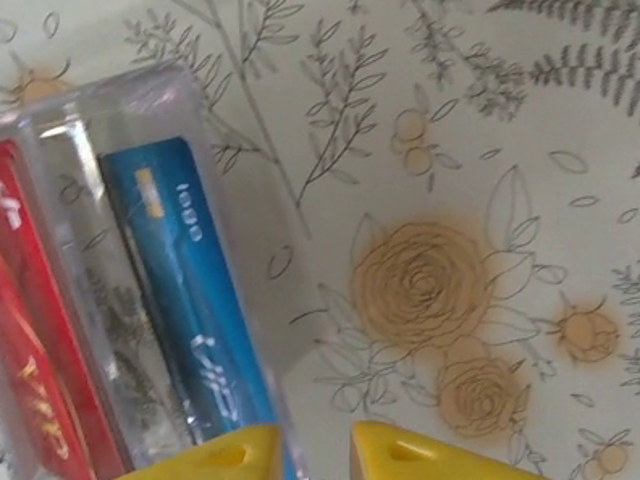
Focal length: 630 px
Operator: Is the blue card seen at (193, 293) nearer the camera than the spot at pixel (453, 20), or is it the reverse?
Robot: the blue card seen at (193, 293)
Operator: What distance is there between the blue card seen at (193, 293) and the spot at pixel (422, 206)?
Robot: 3.2in
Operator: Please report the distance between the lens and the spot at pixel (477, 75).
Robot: 7.1in
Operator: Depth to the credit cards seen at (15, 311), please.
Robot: 5.9in
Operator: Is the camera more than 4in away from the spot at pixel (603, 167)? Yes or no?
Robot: yes
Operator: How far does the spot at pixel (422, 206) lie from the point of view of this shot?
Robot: 7.4in
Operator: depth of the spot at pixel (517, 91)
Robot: 7.2in
